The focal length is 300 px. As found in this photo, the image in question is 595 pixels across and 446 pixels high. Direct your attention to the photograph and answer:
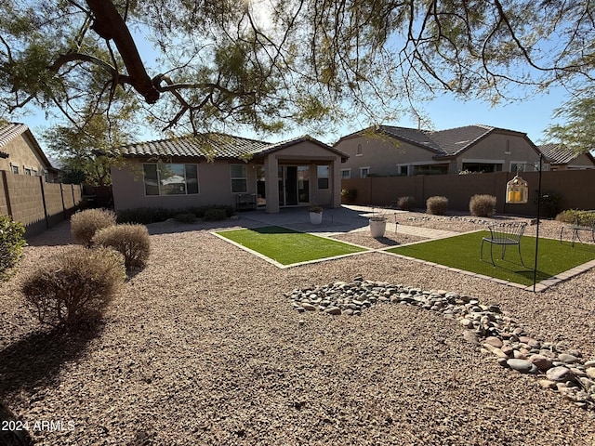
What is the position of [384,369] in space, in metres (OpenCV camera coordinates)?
(0.84, 1.42, 2.93)

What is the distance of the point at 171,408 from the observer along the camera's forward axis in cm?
242

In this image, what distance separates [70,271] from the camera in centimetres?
345

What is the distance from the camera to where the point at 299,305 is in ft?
14.6

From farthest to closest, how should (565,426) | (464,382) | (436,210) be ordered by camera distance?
(436,210)
(464,382)
(565,426)

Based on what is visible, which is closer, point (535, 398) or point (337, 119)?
point (535, 398)

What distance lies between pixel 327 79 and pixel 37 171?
24492 mm

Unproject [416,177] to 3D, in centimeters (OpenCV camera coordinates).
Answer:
(714, -275, 1803)

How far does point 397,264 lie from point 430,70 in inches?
147

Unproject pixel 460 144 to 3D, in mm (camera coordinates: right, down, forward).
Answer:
(11913, -5736, 22031)

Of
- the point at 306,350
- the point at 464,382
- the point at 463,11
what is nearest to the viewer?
the point at 464,382

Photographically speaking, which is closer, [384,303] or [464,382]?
[464,382]

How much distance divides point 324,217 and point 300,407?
12165 millimetres

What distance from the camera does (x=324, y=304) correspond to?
14.8 feet

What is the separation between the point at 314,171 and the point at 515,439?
1726 cm

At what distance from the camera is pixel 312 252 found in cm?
766

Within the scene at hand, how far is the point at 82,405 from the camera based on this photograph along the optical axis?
2436 millimetres

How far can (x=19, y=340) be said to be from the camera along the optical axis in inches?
134

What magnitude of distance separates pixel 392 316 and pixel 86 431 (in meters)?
3.41

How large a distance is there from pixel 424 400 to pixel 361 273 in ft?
11.3

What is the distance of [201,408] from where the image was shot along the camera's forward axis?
95.3 inches

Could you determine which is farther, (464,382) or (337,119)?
(337,119)

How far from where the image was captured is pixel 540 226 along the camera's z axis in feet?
36.2
